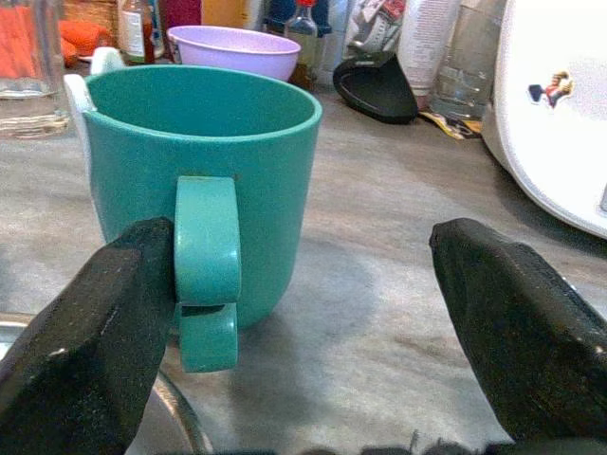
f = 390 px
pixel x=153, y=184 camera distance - 10 centimeters
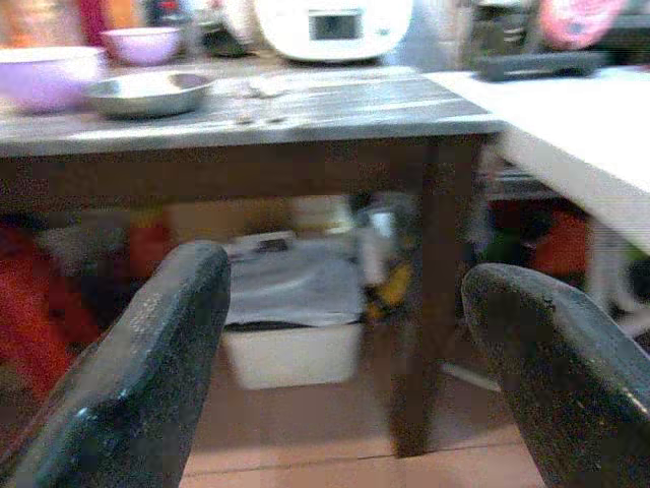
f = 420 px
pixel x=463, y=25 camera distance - 105 centimeters
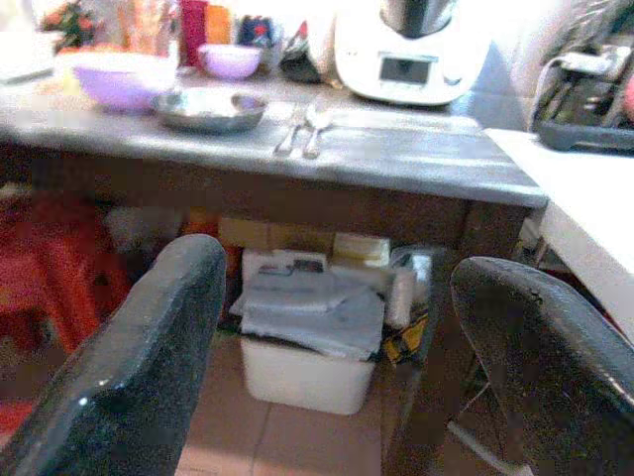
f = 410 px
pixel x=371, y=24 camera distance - 79 centimeters
